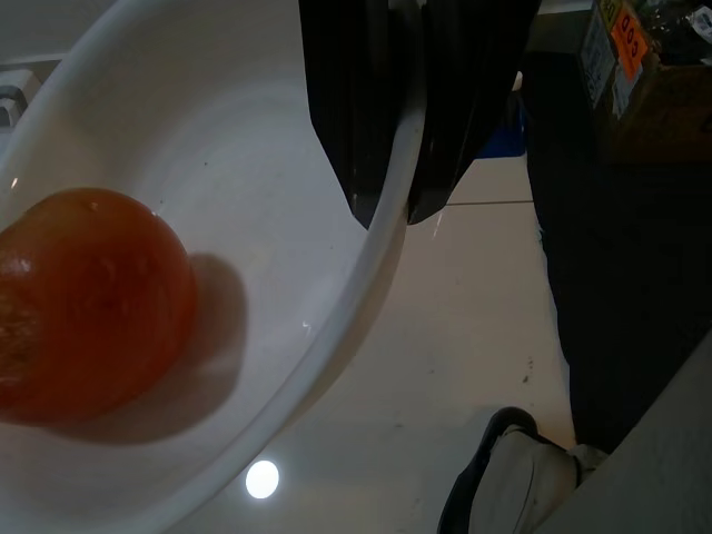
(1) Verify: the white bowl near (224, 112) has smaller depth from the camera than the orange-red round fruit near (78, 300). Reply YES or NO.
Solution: NO
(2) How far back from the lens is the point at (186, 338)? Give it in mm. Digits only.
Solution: 137
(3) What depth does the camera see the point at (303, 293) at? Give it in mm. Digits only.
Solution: 126
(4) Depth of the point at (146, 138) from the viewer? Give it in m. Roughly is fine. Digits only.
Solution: 0.17
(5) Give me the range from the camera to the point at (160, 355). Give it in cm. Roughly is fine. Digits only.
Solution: 13
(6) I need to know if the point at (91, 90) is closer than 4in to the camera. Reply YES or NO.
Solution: NO
